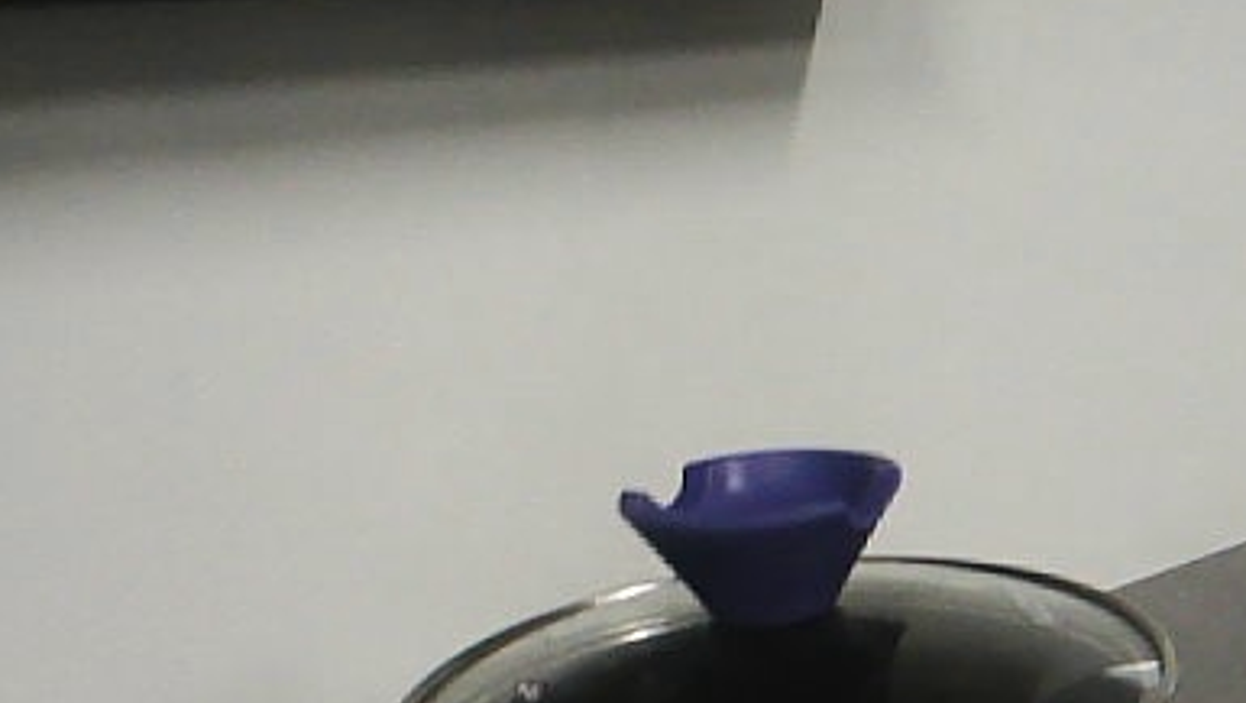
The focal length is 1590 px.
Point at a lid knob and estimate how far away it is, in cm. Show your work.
Pixel: (762, 529)
Edge pixels: (642, 537), (868, 537)
Span in pixels = 868 - 642 = 226 px
True span ≈ 4.6 cm
Depth = focal length × true span / span in pixels = 1590 × 4.6 / 226 = 32.4 cm
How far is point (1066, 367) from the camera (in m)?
0.74
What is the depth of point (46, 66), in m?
0.46
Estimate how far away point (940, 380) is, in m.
0.70
